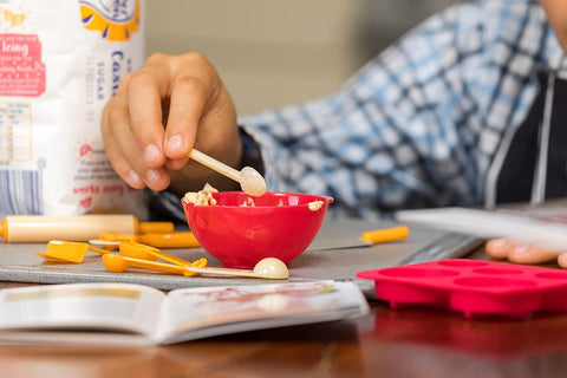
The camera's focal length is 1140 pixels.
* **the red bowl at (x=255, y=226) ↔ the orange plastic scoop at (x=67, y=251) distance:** 12.4 centimeters.
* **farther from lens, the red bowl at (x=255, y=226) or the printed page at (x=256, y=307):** The red bowl.
